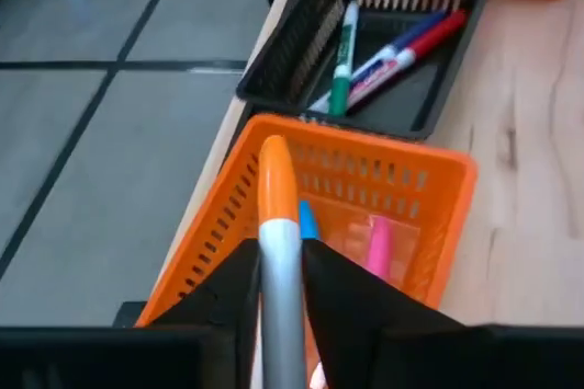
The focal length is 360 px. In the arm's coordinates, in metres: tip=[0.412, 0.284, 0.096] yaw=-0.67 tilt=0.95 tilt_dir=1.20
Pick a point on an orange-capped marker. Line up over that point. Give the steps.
Orange-capped marker: pixel (279, 241)
Going straight down, the gripper lands at: (283, 256)
Offset right in the image ~ 0.003 m
Offset up in the image ~ 0.000 m
Image right, in the arm's axes = (cos(yaw), sin(yaw)) = (cos(-0.67), sin(-0.67)) = (0.784, -0.621)
Image up, in the arm's axes = (-sin(yaw), cos(yaw)) = (0.621, 0.784)
Move = offset right * image right + offset up * image up = 0.003 * (0.784, -0.621) + 0.000 * (0.621, 0.784) = (0.002, -0.002) m
Target = tip + move = (0.412, 0.284) + (0.002, -0.002) = (0.414, 0.282) m
Distance to move = sqrt(0.002**2 + (-0.002)**2) = 0.003 m
Lined up to begin with (within 0.02 m)? 0.003 < 0.02, so yes
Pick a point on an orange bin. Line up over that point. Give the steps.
Orange bin: pixel (413, 182)
Going straight down, the gripper lands at: (283, 256)
Offset right in the image ~ 0.049 m
Offset up in the image ~ 0.054 m
Image right, in the arm's axes = (cos(yaw), sin(yaw)) = (cos(-0.67), sin(-0.67)) = (0.784, -0.621)
Image up, in the arm's axes = (-sin(yaw), cos(yaw)) = (0.621, 0.784)
Move = offset right * image right + offset up * image up = 0.049 * (0.784, -0.621) + 0.054 * (0.621, 0.784) = (0.072, 0.012) m
Target = tip + move = (0.412, 0.284) + (0.072, 0.012) = (0.484, 0.296) m
Distance to move = sqrt(0.072**2 + 0.012**2) = 0.073 m
Lined up to begin with (within 0.02 m)? 0.073 >= 0.02, so no
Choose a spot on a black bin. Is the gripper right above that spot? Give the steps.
Black bin: pixel (402, 102)
Going straight down, the gripper lands at: (283, 256)
Offset right in the image ~ 0.058 m
Offset up in the image ~ 0.133 m
Image right, in the arm's axes = (cos(yaw), sin(yaw)) = (cos(-0.67), sin(-0.67)) = (0.784, -0.621)
Image up, in the arm's axes = (-sin(yaw), cos(yaw)) = (0.621, 0.784)
Move = offset right * image right + offset up * image up = 0.058 * (0.784, -0.621) + 0.133 * (0.621, 0.784) = (0.128, 0.068) m
Target = tip + move = (0.412, 0.284) + (0.128, 0.068) = (0.540, 0.352) m
Distance to move = sqrt(0.128**2 + 0.068**2) = 0.145 m
Lined up (within 0.02 m)? 0.145 >= 0.02, so no
